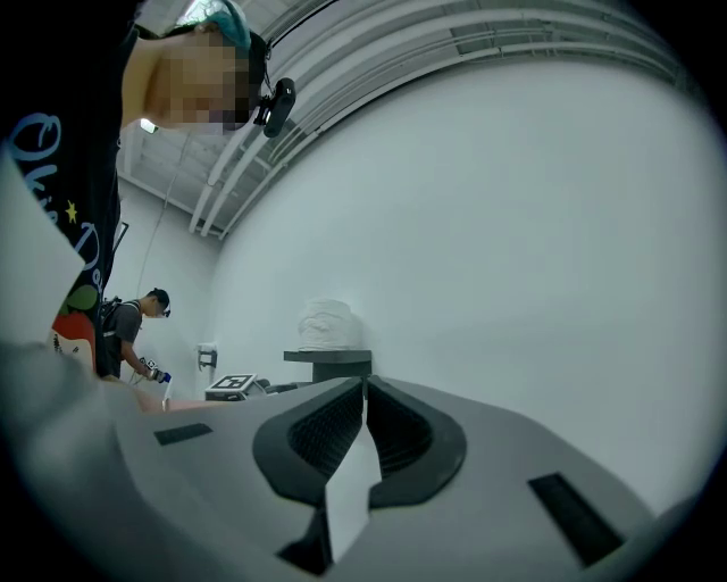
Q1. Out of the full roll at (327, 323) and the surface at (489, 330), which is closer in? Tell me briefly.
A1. The surface at (489, 330) sits closer.

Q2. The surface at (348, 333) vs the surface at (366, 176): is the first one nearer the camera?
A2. Yes.

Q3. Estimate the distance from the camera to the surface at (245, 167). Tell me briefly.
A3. It's 108.5 cm away.

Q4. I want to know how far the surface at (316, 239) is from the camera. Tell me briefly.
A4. About 57.0 cm.

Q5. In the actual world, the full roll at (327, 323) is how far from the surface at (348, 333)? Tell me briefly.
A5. Somewhere around 4.8 cm.

